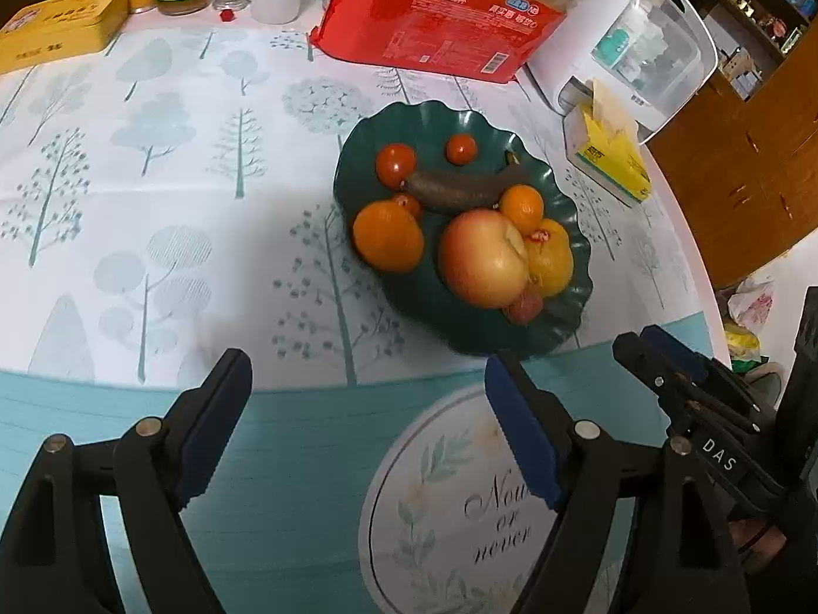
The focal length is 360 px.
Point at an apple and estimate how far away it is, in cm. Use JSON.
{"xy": [482, 250], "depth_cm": 20.8}
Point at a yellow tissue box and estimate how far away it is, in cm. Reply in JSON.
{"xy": [608, 158], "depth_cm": 36.6}
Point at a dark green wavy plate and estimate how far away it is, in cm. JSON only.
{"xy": [419, 296], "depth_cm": 23.6}
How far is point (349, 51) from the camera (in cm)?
33.6
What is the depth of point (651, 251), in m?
0.386
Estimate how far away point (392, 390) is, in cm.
21.4
